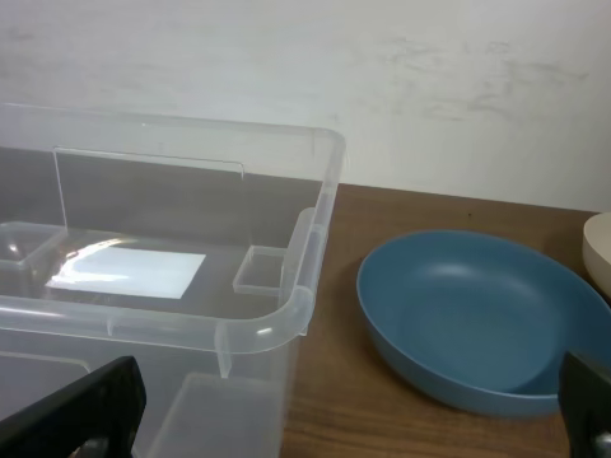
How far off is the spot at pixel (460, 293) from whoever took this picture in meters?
0.384 metres

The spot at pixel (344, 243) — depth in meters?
0.470 metres

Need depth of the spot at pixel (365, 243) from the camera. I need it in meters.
0.471 metres

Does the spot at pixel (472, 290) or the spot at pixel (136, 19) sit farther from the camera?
The spot at pixel (136, 19)

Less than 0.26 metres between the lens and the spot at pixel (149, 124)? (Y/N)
N

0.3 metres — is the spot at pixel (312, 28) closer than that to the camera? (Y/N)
N

